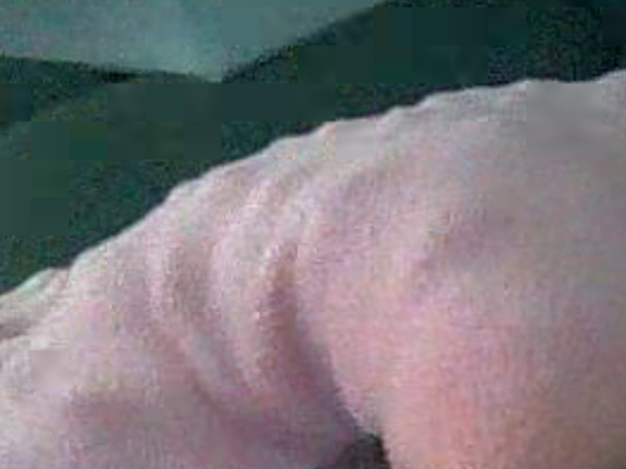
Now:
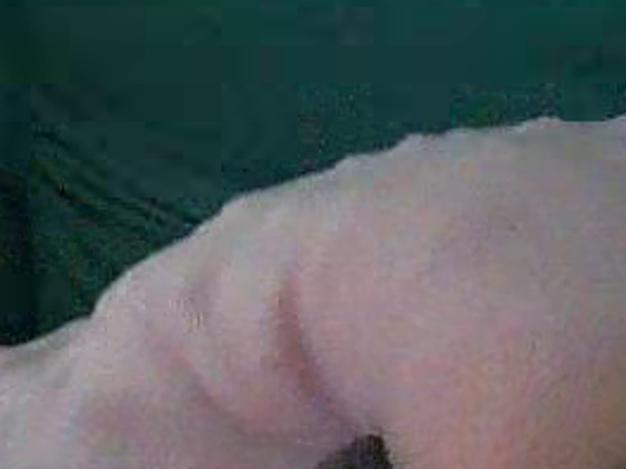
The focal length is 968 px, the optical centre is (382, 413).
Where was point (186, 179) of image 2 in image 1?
out of view
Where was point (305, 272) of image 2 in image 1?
moved
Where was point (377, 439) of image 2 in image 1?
moved
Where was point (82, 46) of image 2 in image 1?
out of view
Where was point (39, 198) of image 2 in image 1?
out of view
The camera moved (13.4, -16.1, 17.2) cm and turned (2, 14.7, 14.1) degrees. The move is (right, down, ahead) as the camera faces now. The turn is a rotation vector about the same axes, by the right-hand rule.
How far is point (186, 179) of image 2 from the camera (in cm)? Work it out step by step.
In image 1: out of view, so can't triangulate
Depth by eye ≈ 49.8 cm
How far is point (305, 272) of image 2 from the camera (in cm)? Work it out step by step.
In image 1: it moved, so can't triangulate
Depth by eye ≈ 10.6 cm
